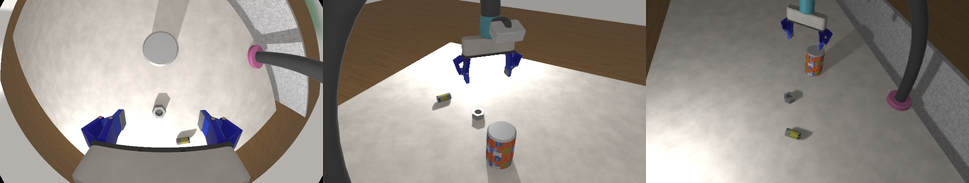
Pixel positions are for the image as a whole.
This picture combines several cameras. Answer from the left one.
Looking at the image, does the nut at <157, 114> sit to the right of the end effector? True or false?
False
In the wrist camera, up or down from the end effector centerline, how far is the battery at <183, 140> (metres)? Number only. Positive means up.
-0.210
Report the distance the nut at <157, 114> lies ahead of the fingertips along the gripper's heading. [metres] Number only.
0.194
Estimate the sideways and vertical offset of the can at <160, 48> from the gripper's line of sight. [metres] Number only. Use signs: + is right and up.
(-0.003, 0.097)
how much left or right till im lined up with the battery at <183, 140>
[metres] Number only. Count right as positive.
0.078
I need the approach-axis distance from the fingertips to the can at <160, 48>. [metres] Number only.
0.096
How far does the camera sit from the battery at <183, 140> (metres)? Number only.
0.388
